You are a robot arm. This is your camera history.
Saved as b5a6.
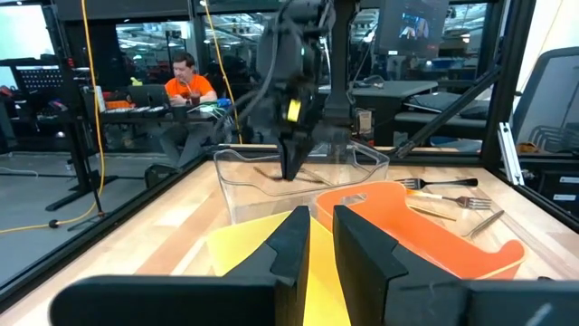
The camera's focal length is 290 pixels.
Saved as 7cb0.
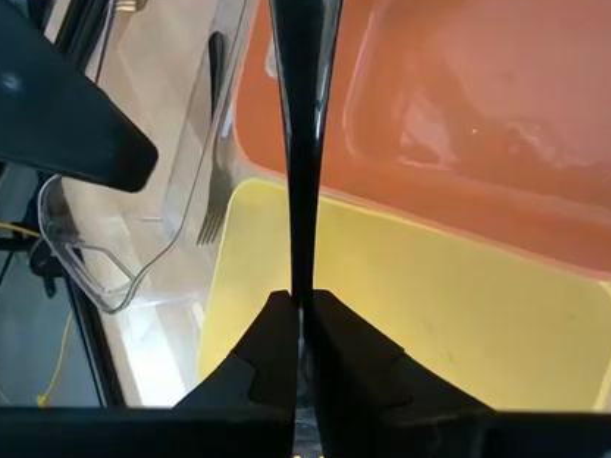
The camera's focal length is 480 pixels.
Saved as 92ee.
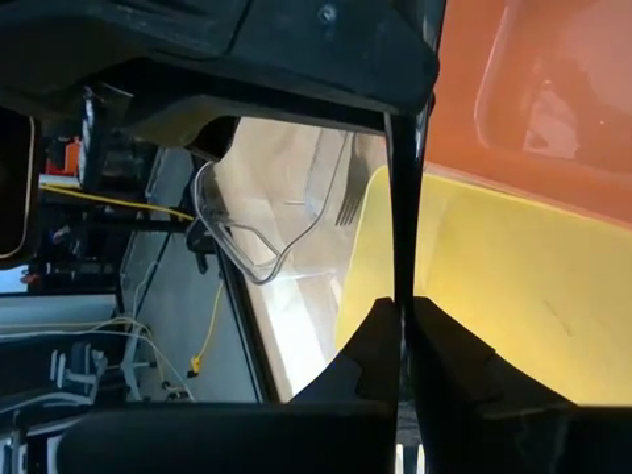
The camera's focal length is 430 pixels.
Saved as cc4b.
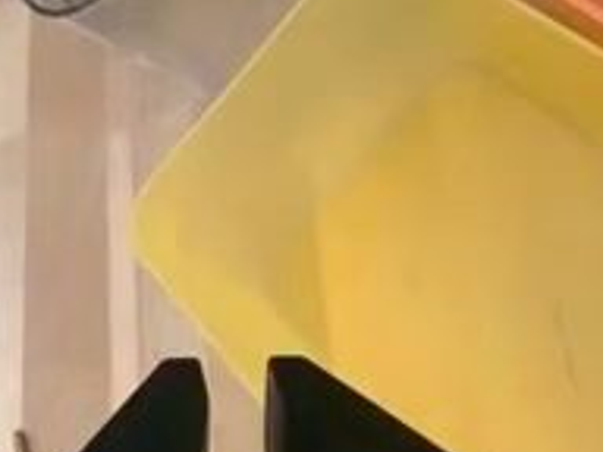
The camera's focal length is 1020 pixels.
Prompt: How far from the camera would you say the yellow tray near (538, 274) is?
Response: 13 inches

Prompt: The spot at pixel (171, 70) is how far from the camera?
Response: 17 inches

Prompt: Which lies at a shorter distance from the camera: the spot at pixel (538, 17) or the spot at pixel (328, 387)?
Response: the spot at pixel (328, 387)

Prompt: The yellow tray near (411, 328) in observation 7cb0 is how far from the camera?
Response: 10 inches

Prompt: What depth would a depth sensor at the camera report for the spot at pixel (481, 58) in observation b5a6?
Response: 123 inches

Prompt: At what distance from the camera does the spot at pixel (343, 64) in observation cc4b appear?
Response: 13 inches

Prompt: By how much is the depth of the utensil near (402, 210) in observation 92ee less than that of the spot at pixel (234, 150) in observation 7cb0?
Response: 11 inches

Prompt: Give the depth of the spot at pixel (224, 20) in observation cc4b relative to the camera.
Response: 17 inches

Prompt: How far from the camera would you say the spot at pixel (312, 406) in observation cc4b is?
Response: 4 inches

